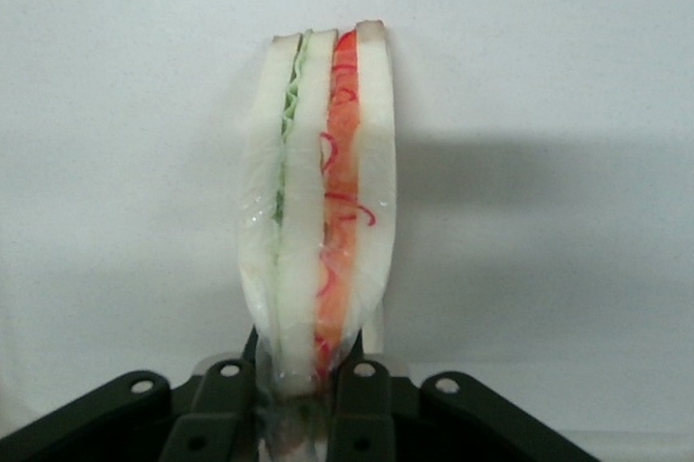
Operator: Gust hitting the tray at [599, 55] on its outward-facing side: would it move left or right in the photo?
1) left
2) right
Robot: 1) left
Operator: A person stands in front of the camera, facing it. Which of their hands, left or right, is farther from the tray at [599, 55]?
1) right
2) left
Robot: 1) right
